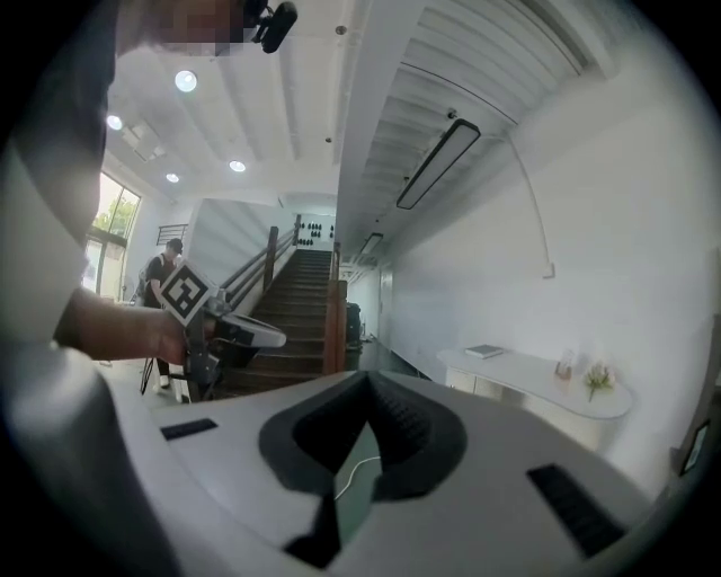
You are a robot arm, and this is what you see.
1. Estimate the distance between the camera and the surface at 399,229.
(A) 1.93 metres (B) 0.59 metres (C) 1.06 metres (D) 3.49 metres
D
2. Depth reading at the surface at 508,194?
(A) 1.10 metres (B) 1.86 metres
A
3. For this image, determine the depth of the surface at 348,182.
(A) 0.57 metres (B) 1.73 metres (C) 0.99 metres (D) 0.33 metres
B
4. Quick one: depth of the surface at 444,237?
(A) 3.59 metres (B) 10.71 metres (C) 6.20 metres (D) 2.08 metres
D
5. Distance from camera: which is greater, the surface at 427,348 or the surface at 376,230?
(A) the surface at 427,348 (B) the surface at 376,230
B
6. Estimate how far from the lens the surface at 330,316 is.
(A) 0.73 metres (B) 0.37 metres (C) 2.89 metres (D) 1.45 metres
D
